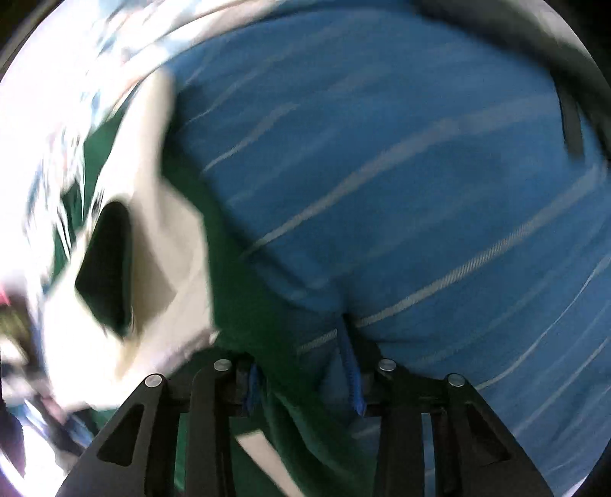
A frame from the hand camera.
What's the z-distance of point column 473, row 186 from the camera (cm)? 7.9 cm
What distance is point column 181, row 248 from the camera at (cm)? 10.8 cm
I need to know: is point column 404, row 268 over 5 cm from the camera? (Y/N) Y
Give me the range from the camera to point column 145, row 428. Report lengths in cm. 4.1 cm
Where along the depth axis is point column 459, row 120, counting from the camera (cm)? 7.7 cm
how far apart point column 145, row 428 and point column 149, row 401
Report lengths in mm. 11 mm
